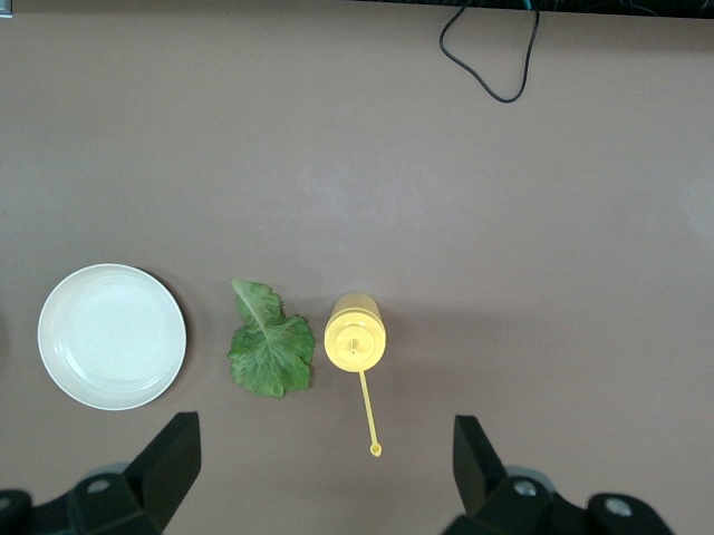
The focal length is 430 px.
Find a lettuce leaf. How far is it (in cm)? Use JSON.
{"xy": [271, 351], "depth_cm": 57.7}
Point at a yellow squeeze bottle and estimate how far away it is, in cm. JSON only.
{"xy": [355, 334], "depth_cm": 41.7}
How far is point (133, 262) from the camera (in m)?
0.59
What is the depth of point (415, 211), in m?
0.58
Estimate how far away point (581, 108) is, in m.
0.58
